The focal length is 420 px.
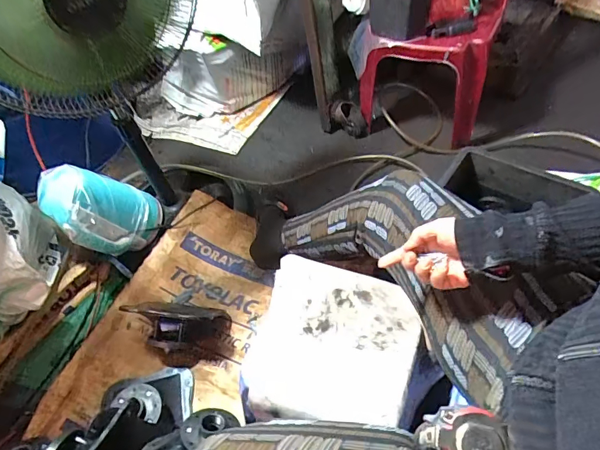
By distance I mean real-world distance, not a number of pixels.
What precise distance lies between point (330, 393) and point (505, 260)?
30.0 cm

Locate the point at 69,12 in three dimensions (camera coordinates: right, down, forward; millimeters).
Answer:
(-329, -303, 595)

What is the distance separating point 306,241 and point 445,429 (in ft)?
1.722

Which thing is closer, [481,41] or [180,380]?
[180,380]

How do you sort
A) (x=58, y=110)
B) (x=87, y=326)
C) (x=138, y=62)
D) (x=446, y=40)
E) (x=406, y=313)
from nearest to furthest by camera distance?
1. (x=406, y=313)
2. (x=58, y=110)
3. (x=87, y=326)
4. (x=446, y=40)
5. (x=138, y=62)

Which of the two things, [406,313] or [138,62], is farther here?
[138,62]

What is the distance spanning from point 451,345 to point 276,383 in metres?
0.246

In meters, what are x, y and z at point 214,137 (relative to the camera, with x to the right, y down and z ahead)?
(-0.293, -0.297, 1.424)

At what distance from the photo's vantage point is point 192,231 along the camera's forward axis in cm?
107.1

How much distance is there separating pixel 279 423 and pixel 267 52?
109.6cm

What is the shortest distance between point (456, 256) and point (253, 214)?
73.0 centimetres

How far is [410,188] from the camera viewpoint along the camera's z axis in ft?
2.134

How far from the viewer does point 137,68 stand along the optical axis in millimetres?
1407

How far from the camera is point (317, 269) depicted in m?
0.711

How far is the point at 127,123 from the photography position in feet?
3.073

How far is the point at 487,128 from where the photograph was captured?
4.380 ft

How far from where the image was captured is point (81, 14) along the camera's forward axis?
0.604m

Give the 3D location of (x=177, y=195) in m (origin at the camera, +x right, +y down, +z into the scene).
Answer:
(-0.331, -0.079, 1.129)

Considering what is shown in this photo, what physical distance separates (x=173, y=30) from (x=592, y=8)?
5.822 feet

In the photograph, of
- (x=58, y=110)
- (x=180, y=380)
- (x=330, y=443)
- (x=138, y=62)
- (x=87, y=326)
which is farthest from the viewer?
(x=138, y=62)

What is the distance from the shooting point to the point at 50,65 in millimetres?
648

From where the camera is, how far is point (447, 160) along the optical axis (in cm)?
123.8
